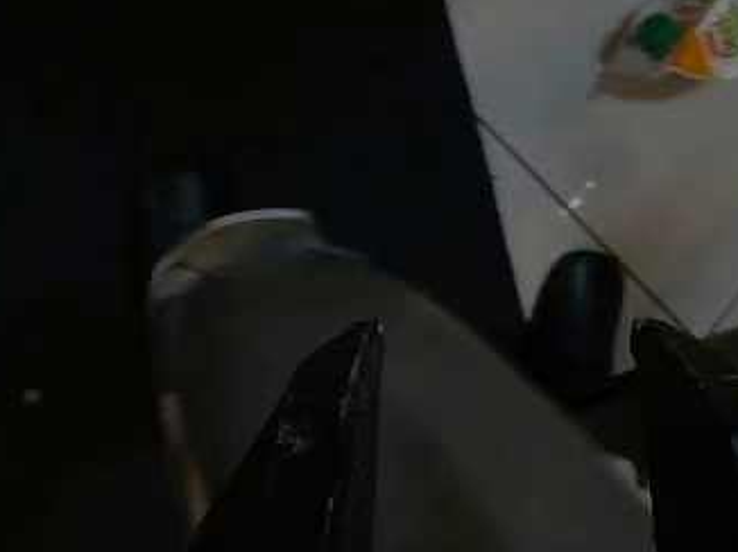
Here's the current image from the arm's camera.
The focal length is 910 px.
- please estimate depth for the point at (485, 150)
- 26.4 in
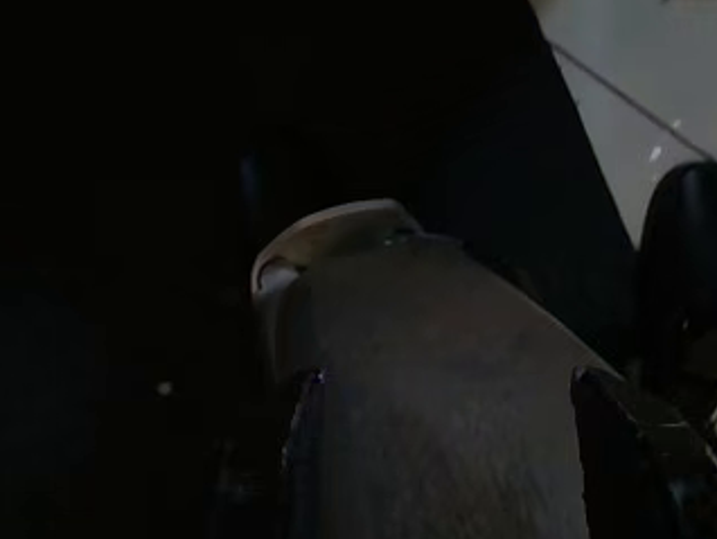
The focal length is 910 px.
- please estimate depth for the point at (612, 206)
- 26.4 in
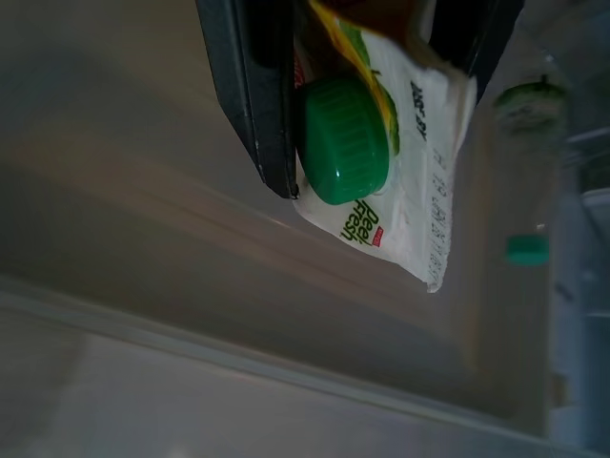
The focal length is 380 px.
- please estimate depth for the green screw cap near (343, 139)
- 2.9 in
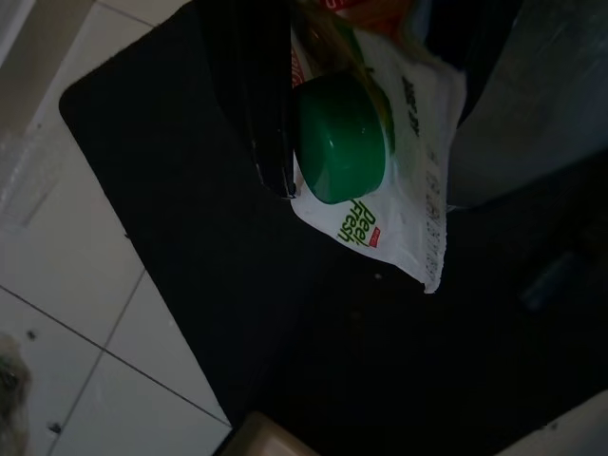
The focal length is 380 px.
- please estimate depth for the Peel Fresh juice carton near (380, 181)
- 3.3 in
